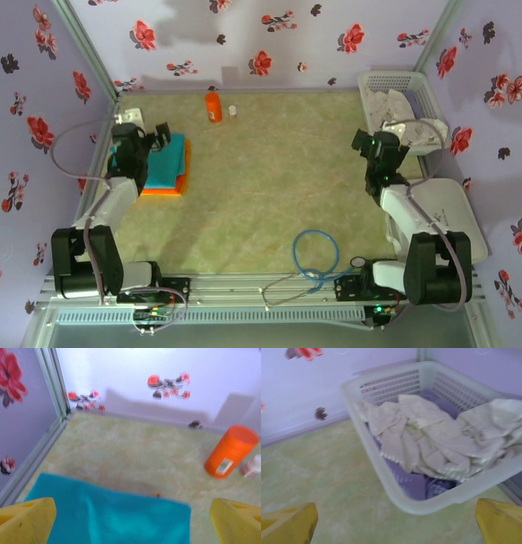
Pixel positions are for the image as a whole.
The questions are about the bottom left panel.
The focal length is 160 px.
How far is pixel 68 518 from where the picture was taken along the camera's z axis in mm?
197

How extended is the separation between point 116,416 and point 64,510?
1.076 ft

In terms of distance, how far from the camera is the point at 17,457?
1.190 feet

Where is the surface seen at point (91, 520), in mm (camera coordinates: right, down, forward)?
(-49, 95, 203)

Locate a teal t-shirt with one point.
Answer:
(110,515)

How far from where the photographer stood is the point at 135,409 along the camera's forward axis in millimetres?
472

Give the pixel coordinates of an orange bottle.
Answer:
(230,452)

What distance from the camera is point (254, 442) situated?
26.4 cm

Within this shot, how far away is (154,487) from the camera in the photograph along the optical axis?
317 millimetres

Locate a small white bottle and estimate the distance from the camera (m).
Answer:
[252, 466], 0.321 m

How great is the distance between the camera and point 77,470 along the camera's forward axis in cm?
33.4

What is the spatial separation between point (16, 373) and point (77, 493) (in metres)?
0.285

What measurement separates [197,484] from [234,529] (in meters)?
0.273

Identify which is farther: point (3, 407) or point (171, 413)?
point (171, 413)

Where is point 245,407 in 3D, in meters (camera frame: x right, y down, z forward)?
(0.298, -0.099, 0.410)

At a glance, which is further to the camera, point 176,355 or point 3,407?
point 176,355

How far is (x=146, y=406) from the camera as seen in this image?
459 millimetres

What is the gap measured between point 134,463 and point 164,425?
170 millimetres

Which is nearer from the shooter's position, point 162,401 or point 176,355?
point 176,355

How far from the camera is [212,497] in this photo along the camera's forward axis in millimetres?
311
